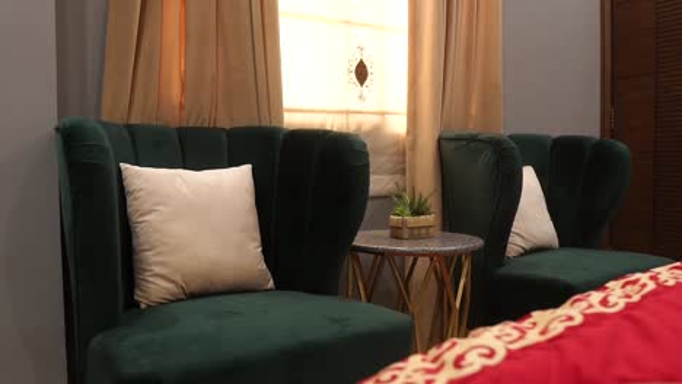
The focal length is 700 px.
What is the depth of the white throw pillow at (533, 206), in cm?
287.5
